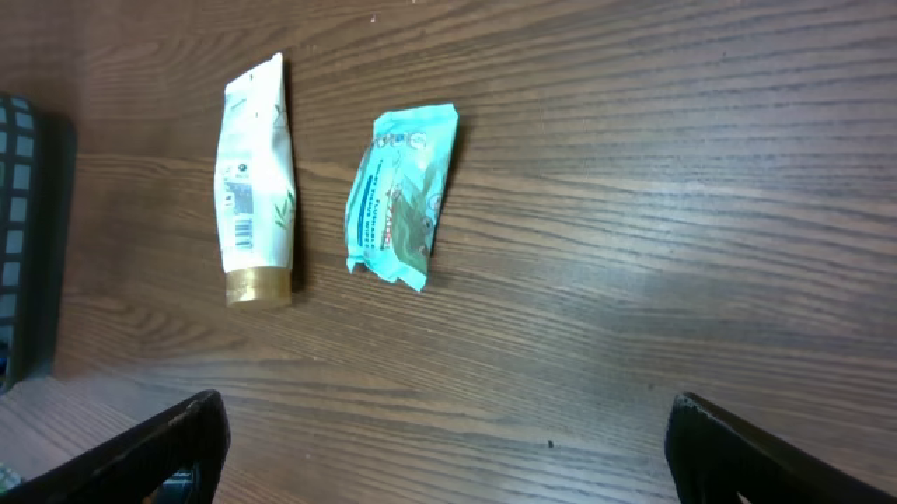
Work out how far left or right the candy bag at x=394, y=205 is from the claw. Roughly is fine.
Should be 3 centimetres to the left.

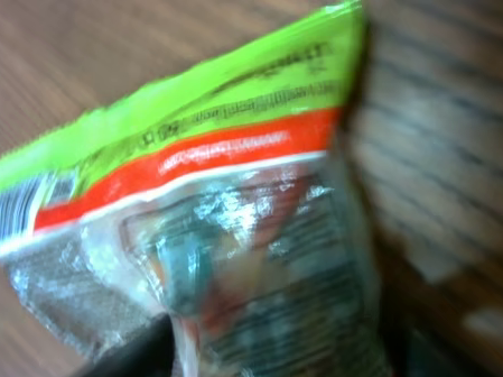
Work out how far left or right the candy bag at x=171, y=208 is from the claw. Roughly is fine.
Should be 3 centimetres to the left.

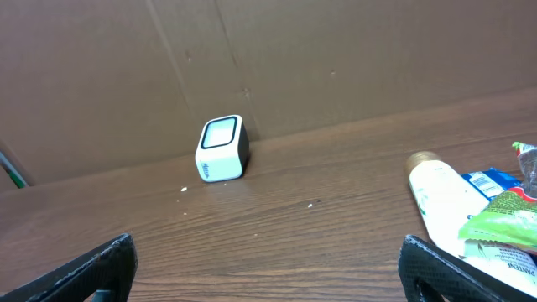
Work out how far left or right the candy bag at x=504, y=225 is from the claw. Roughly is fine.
Should be 19 centimetres to the right.

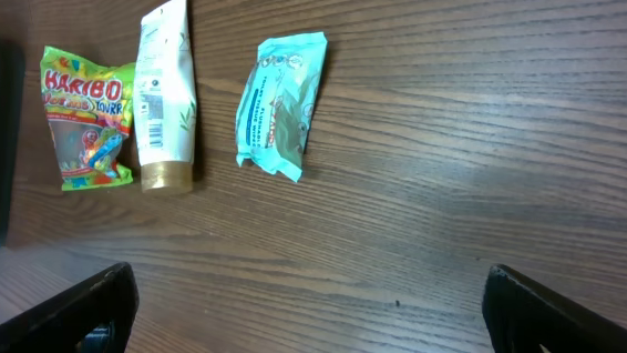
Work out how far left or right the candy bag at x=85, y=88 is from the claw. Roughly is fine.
Should be 27 centimetres to the left.

